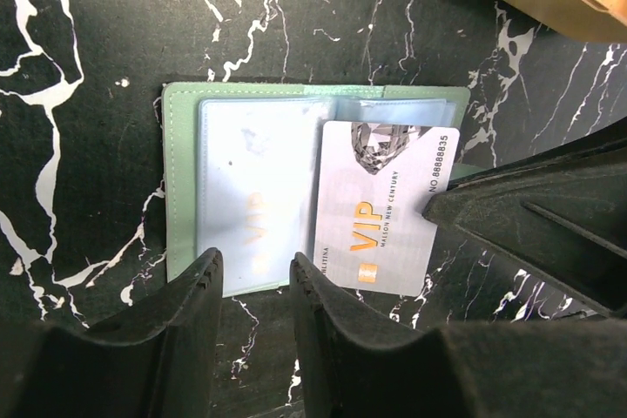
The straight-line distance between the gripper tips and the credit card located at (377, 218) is 6 centimetres.
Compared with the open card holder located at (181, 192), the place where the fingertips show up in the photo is lower.
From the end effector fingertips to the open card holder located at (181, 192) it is 4 centimetres.
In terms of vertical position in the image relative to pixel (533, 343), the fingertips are further up.
